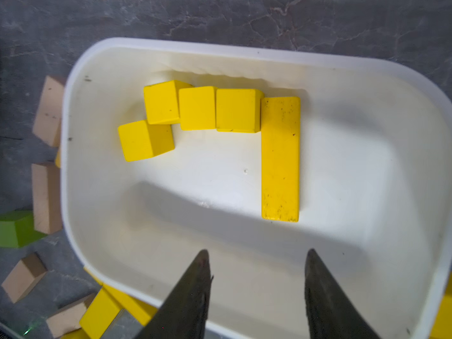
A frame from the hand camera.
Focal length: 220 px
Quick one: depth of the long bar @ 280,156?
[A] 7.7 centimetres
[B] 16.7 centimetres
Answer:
[B] 16.7 centimetres
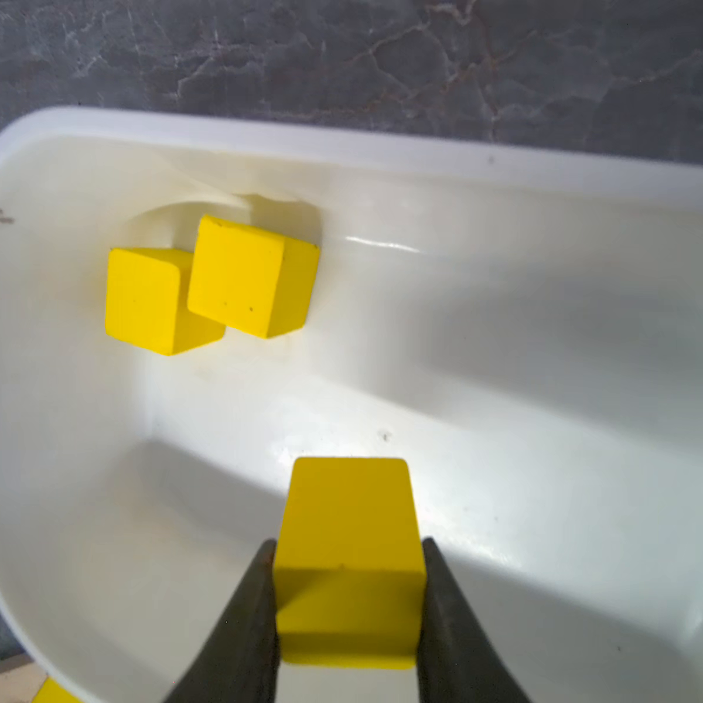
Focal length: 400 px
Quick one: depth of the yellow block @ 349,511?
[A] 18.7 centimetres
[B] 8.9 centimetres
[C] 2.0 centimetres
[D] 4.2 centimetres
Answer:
[B] 8.9 centimetres
